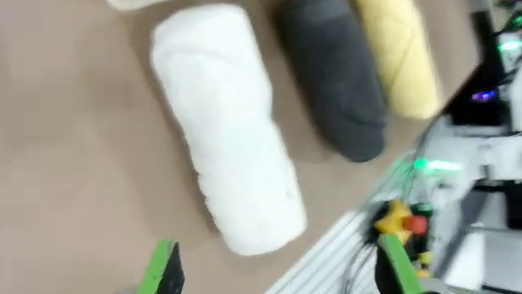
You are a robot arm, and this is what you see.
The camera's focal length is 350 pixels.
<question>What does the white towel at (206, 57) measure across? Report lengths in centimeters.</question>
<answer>About 7.0 cm, judging by the image.</answer>
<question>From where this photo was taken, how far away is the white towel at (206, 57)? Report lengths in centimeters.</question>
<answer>The white towel at (206, 57) sits about 24.4 cm away.</answer>
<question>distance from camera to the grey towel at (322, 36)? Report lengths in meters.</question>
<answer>About 0.344 m from the camera.</answer>
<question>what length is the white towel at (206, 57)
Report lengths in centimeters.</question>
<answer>It comes to about 20.8 cm.</answer>
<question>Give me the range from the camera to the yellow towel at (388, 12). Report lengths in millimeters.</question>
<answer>About 441 mm from the camera.</answer>
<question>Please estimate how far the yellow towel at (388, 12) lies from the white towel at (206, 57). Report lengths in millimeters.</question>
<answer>The distance is about 310 mm.</answer>
